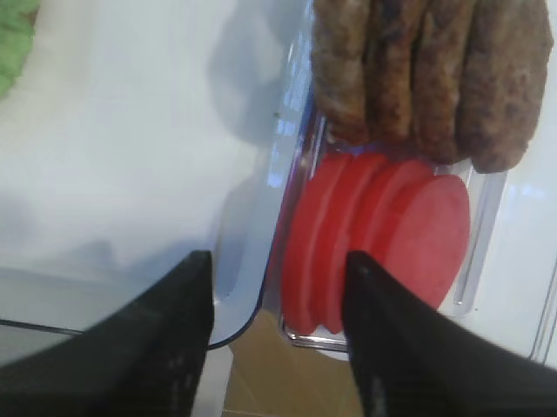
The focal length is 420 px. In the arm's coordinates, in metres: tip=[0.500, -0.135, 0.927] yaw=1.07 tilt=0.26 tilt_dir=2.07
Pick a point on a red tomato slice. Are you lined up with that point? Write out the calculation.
Red tomato slice: at (310, 213)
Spot straight below the gripper: (251, 214)
Error right in the image ≈ 0.018 m
Error up in the image ≈ 0.011 m
Image right, in the arm's axes = (cos(yaw), sin(yaw)) = (cos(1.07), sin(1.07)) = (0.480, 0.877)
Image up, in the arm's axes = (-sin(yaw), cos(yaw)) = (-0.877, 0.480)
Move = error right × image right + error up × image up = 0.018 × (0.480, 0.877) + 0.011 × (-0.877, 0.480) = (-0.001, 0.021) m
New position = tip + move = (0.500, -0.135) + (-0.001, 0.021) = (0.499, -0.114) m
Distance to move = √((-0.001)² + 0.021²) = 0.021 m
Lined up (within 0.02 m)? 0.021 ≥ 0.02, so no
